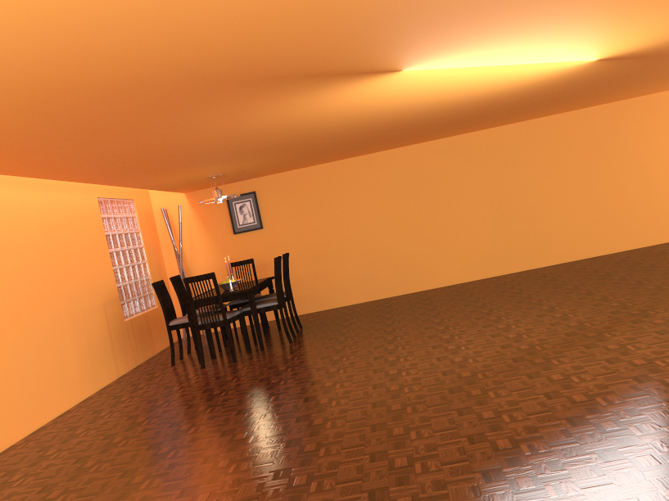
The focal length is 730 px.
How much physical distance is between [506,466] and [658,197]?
6672 millimetres

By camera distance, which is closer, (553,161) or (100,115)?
(100,115)

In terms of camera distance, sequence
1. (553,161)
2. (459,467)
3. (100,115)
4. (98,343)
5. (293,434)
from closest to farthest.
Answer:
(459,467) < (100,115) < (293,434) < (98,343) < (553,161)

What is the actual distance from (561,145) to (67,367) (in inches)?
231

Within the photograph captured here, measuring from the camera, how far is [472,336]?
5.22 m

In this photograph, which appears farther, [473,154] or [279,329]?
[473,154]

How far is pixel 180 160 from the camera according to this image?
563cm

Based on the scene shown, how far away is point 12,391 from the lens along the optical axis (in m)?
4.91

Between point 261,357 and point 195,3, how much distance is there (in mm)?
4425

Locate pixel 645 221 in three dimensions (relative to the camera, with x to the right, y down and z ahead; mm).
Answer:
(3609, -337, 8425)

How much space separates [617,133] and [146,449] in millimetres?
6639

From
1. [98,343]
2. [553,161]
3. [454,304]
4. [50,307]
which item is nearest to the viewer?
[50,307]

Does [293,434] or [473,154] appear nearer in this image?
[293,434]

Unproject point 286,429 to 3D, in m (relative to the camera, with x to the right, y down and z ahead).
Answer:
(-0.25, 0.94, 3.79)

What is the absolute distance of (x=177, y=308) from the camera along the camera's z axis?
28.9 ft

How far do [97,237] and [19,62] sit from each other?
15.6ft

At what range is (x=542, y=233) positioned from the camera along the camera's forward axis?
335 inches

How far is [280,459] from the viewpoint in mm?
3299

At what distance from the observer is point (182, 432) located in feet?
13.7

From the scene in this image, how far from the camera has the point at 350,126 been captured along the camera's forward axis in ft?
18.6

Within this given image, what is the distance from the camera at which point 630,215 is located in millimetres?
8436

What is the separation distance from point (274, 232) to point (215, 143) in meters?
3.66

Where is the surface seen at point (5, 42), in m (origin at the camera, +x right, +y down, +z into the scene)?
(-0.96, -0.60, 2.12)
